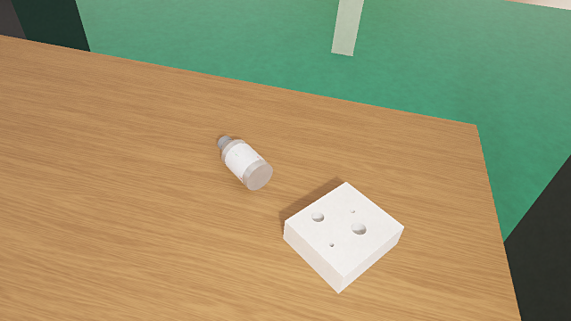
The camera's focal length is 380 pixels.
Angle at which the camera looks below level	42 degrees
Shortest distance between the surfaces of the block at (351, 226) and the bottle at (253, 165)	11.1cm
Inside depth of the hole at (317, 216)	1.6cm
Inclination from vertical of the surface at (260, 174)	0 degrees
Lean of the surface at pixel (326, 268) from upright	0 degrees
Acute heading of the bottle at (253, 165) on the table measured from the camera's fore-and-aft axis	43 degrees
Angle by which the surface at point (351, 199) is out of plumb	90 degrees
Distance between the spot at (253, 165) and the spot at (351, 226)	19.9cm
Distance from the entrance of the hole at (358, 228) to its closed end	2.0cm
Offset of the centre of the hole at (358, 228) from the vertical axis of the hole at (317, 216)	6.6cm
